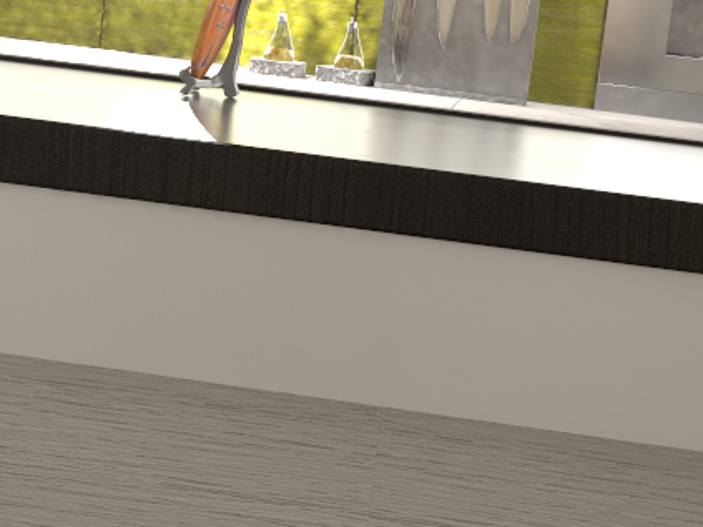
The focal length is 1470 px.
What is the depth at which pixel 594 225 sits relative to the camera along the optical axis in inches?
45.1

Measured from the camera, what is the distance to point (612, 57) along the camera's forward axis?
114 inches

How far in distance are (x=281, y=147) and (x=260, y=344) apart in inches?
6.7

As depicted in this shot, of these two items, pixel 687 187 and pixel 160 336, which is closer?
pixel 160 336

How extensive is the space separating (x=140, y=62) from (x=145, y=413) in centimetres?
144

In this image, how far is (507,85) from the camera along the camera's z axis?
279 centimetres

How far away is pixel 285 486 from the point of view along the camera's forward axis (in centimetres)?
144

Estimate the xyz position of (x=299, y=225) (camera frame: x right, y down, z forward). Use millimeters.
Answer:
(-41, -31, 1182)

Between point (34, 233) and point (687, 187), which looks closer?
point (34, 233)

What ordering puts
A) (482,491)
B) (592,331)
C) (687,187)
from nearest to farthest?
(592,331) < (687,187) < (482,491)

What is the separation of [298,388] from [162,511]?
320 millimetres

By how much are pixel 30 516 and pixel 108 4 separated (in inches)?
68.3

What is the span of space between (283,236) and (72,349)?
20cm

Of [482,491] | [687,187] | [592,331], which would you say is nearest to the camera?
[592,331]

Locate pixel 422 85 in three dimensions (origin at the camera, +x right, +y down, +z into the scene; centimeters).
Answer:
(14, -34, 281)

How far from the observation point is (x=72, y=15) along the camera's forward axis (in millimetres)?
3027

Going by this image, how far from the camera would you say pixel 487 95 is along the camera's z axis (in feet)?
9.15

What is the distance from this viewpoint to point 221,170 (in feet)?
3.87

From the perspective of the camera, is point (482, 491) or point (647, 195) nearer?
point (647, 195)

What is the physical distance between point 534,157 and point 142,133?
1.33ft

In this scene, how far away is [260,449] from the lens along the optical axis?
1.43 meters

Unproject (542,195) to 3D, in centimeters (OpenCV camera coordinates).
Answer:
(15, -5, 115)

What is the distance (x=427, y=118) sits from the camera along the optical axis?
5.57 ft
